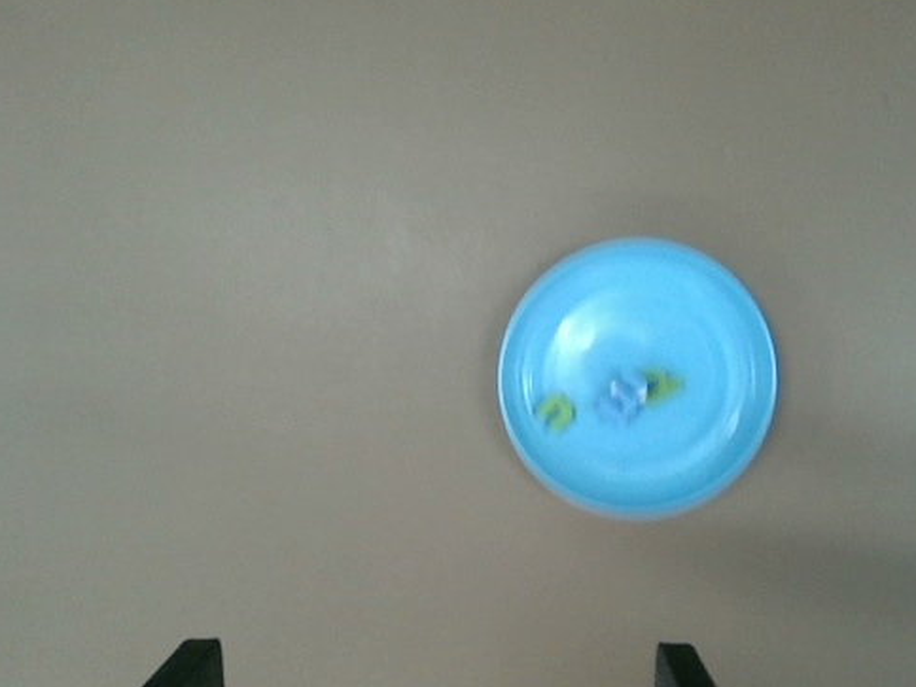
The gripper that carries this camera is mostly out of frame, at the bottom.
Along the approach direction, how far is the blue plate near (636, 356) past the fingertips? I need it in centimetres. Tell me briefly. About 39.6 cm, forward only.
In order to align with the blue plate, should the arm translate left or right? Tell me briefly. Right for the blue plate.
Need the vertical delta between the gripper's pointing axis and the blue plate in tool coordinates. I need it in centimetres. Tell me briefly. Should be 6.6 cm up.
